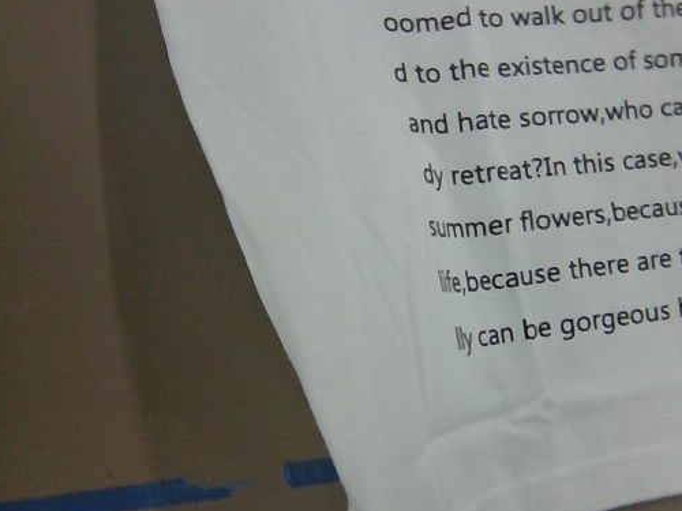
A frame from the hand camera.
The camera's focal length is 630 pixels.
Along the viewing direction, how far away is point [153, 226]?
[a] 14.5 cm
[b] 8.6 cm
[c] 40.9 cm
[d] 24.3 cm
d
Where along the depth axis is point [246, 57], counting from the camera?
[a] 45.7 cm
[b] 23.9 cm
b
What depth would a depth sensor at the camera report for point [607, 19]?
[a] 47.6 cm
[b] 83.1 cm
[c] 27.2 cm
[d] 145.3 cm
c
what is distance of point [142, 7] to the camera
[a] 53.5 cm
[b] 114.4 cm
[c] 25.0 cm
c
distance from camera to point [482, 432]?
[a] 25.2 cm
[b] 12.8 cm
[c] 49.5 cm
a
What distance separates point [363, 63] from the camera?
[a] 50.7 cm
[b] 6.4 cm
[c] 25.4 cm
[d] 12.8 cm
c
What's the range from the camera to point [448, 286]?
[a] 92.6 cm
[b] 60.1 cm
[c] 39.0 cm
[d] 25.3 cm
d
